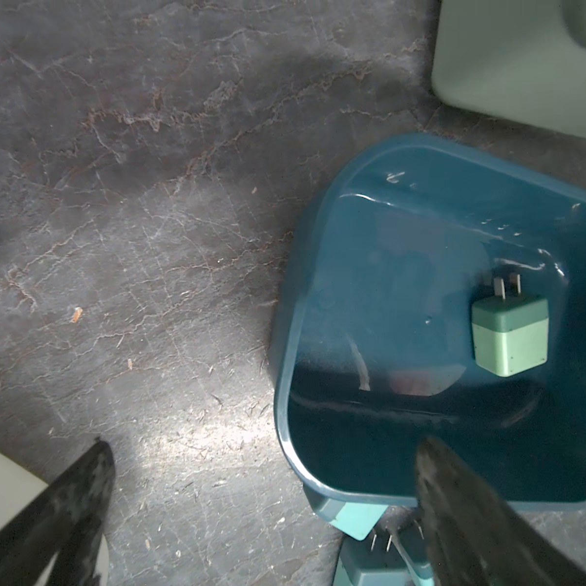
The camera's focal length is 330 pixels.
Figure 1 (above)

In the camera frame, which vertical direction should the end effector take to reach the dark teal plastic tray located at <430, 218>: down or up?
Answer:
Up.
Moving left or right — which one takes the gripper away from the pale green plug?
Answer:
Left.
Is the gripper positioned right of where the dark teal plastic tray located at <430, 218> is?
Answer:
No.
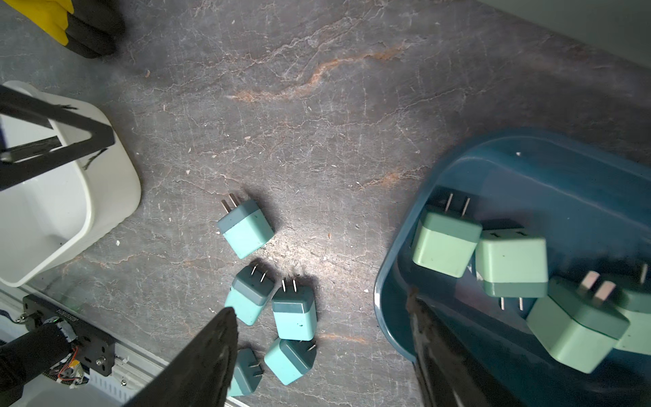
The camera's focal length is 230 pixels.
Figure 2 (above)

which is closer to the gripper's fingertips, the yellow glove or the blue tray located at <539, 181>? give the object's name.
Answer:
The blue tray.
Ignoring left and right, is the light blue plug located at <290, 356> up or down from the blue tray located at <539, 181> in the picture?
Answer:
Down.
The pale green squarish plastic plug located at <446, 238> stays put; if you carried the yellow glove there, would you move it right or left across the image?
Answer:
Right.
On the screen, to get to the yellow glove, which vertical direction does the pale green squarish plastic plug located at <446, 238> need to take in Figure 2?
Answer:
Up.
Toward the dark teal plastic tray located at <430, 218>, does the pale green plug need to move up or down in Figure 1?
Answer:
Up.
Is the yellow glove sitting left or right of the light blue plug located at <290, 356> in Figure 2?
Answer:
Left.
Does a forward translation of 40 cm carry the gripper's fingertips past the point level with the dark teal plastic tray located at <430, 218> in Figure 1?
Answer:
Yes.
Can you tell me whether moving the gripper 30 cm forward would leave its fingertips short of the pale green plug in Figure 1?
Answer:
No.
